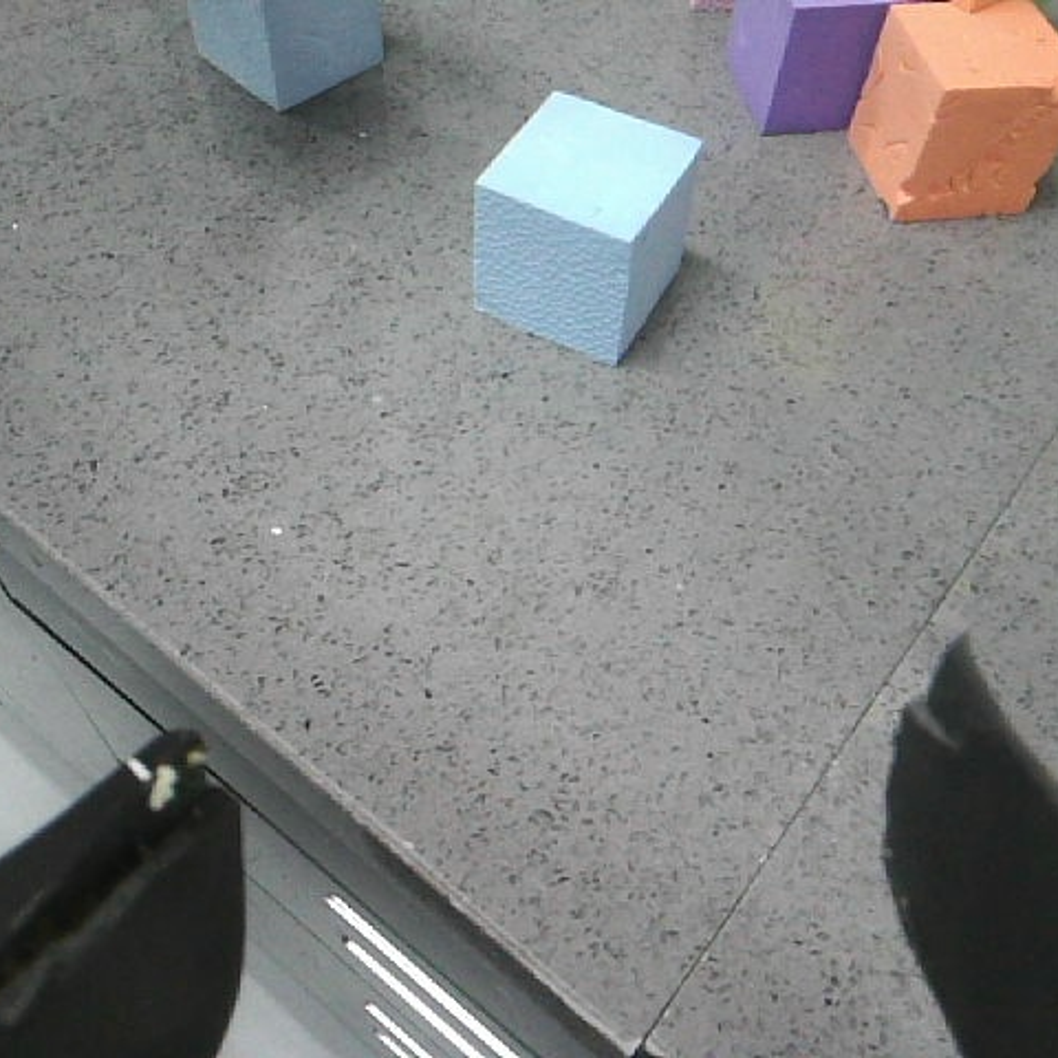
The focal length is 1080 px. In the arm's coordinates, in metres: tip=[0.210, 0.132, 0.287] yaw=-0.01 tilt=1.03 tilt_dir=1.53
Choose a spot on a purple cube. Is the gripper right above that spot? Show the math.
Purple cube: at (801, 54)
Going straight down, the gripper lands: below the picture
Gap right in the picture ≈ 0.115 m
Gap up in the picture ≈ 0.380 m
Picture right, in the arm's axes = (cos(yaw), sin(yaw)) = (cos(-0.01), sin(-0.01)) = (1.000, -0.010)
Picture up, in the arm's axes = (-sin(yaw), cos(yaw)) = (0.010, 1.000)
Move = gap right · picture right + gap up · picture up = 0.115 · (1.000, -0.010) + 0.380 · (0.010, 1.000) = (0.119, 0.379) m
New position = tip + move = (0.210, 0.132) + (0.119, 0.379) = (0.329, 0.511) m
Distance to move = √(0.119² + 0.379²) = 0.397 m
Lined up (within 0.02 m)? 0.397 ≥ 0.02, so no
